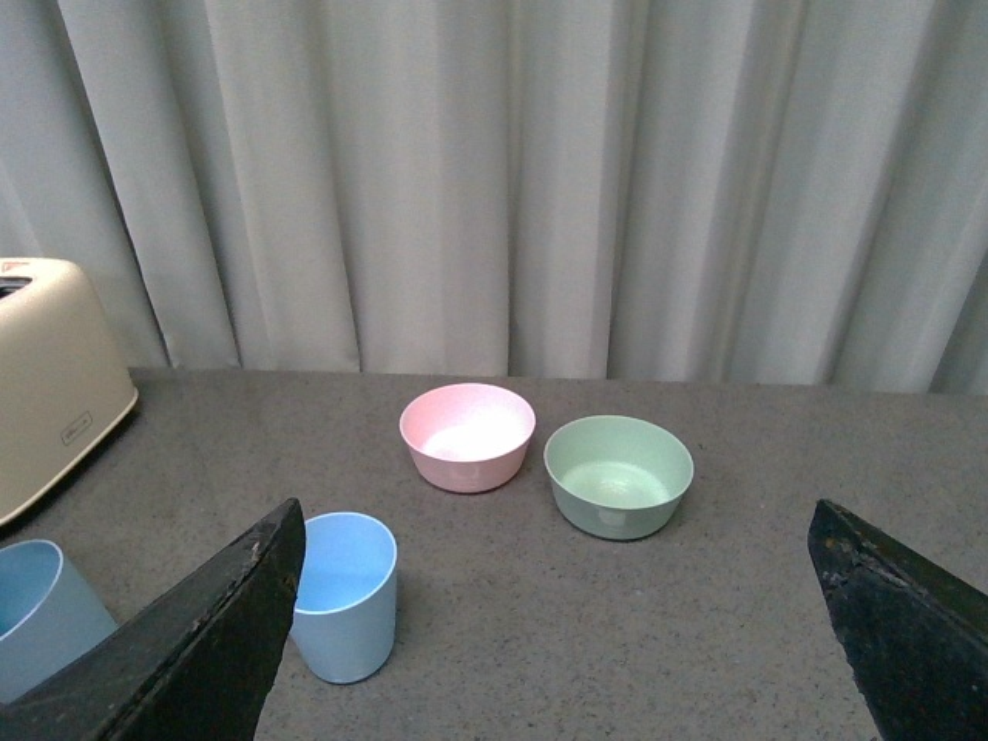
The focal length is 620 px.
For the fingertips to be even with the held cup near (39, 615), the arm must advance 14 centimeters.
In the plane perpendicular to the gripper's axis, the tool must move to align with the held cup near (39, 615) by 25 centimeters left and 20 centimeters down.
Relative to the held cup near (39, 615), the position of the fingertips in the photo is higher.
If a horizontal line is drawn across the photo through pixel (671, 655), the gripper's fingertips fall above it.
